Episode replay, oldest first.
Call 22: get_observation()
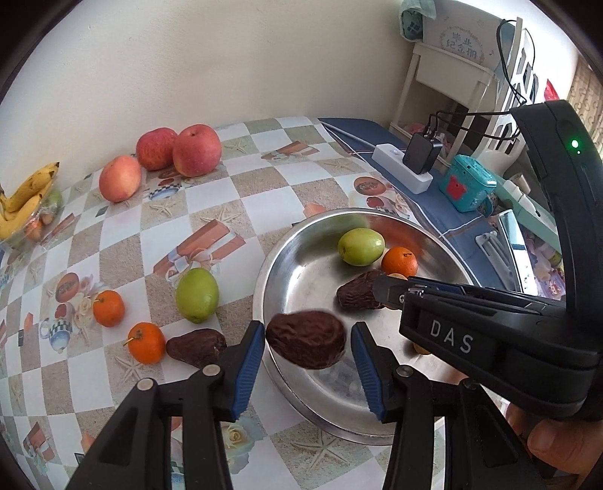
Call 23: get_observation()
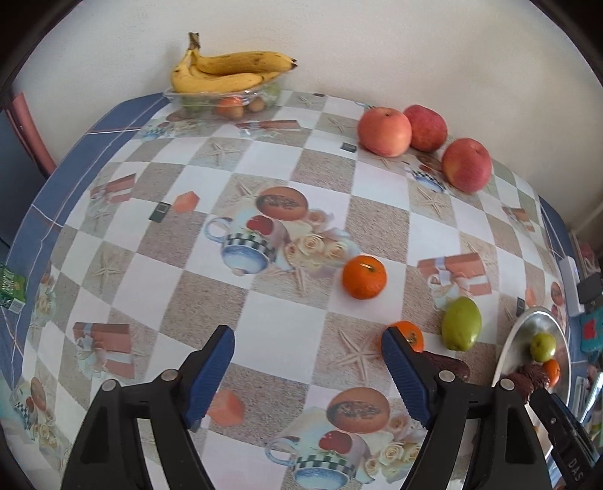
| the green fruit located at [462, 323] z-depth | 152 millimeters |
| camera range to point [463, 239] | 214 millimeters |
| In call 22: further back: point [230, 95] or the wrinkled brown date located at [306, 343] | point [230, 95] |
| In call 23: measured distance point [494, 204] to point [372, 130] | 224 millimeters |
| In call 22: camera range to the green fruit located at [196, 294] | 166 millimeters |
